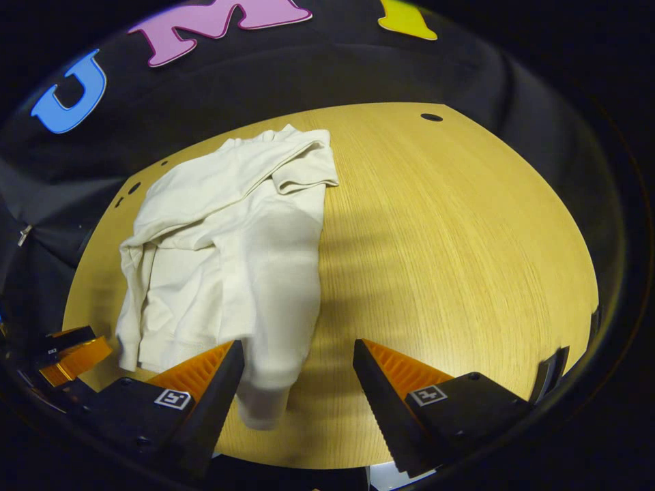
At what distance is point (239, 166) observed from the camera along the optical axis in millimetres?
326

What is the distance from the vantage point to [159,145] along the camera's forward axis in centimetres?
45.4

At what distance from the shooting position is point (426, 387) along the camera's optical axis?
7.3 centimetres

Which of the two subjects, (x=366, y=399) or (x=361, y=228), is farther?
(x=361, y=228)

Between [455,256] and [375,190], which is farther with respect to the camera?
[375,190]

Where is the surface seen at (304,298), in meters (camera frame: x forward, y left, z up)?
(0.185, 0.019, -0.052)

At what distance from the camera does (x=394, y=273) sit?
211mm

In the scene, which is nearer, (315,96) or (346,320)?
(346,320)

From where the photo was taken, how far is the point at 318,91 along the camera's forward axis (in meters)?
0.428

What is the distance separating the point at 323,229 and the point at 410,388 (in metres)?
0.208

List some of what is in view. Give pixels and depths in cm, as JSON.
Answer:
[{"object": "garment", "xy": [235, 245], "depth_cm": 23.0}]

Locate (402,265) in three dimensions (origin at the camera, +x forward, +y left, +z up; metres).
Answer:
(0.214, -0.077, -0.022)

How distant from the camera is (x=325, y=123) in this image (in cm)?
43.2

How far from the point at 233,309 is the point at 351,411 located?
0.156 metres

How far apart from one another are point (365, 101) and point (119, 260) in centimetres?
74.2

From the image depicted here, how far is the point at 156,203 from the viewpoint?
272 mm

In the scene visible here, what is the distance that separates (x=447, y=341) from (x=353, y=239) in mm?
156

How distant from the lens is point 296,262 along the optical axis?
0.202 metres
